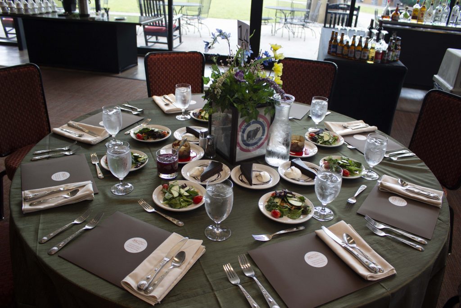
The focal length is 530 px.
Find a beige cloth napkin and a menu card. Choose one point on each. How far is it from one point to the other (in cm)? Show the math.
Beige cloth napkin: at (351, 258), depth ≈ 130.1 cm
Menu card: at (115, 246), depth ≈ 131.0 cm
Difference across the image ≈ 58.7 cm
Depth difference = 131.0 − 130.1 = 0.9 cm
Straight-line distance = √(difference across the image² + depth difference²) = √(58.7² + 0.9²) = 58.7 cm
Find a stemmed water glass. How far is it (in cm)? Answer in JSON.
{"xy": [218, 208], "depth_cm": 131.9}
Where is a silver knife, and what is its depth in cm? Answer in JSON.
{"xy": [51, 191], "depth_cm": 148.9}
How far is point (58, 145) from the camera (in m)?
1.792
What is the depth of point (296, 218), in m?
1.437
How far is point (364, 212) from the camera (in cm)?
148.9
